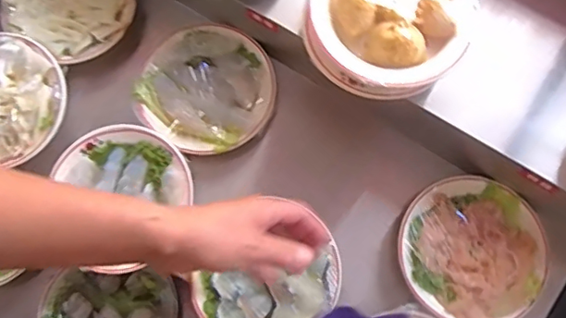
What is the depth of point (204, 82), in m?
0.603
